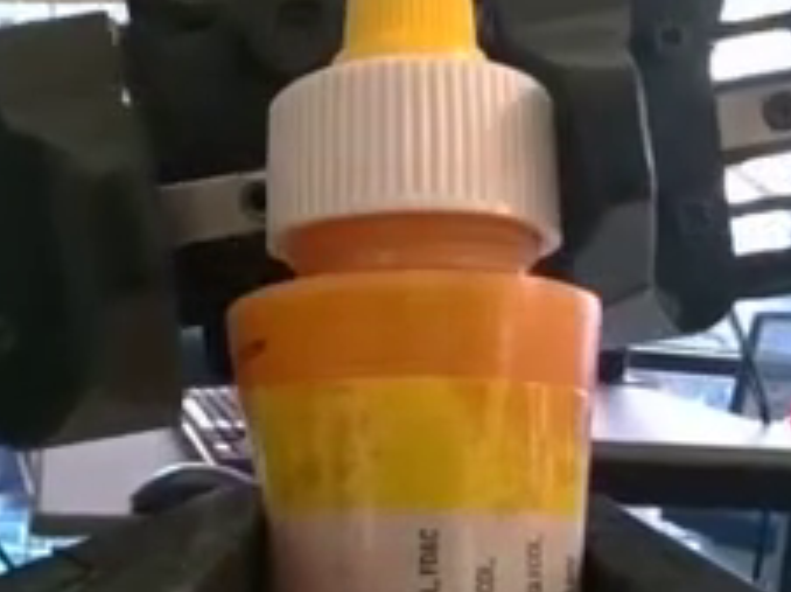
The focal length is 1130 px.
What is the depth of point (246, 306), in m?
0.098
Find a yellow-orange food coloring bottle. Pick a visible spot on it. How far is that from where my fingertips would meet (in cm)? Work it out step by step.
Where the fingertips would meet: at (425, 530), depth ≈ 10.9 cm
Yellow-orange food coloring bottle: at (421, 411), depth ≈ 8.9 cm
Forward = object depth - fingertip depth = 8.9 - 10.9 = -2.0 cm
Right of the fingertips ≈ -0.2 cm
Down from the fingertips ≈ -1.3 cm
Total distance = sqrt(forward^2 + right^2 + down^2) = sqrt((-2.0)^2 + (-0.2)^2 + (-1.3)^2) = 2.4 cm
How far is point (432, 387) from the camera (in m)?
0.089
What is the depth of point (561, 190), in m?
0.101
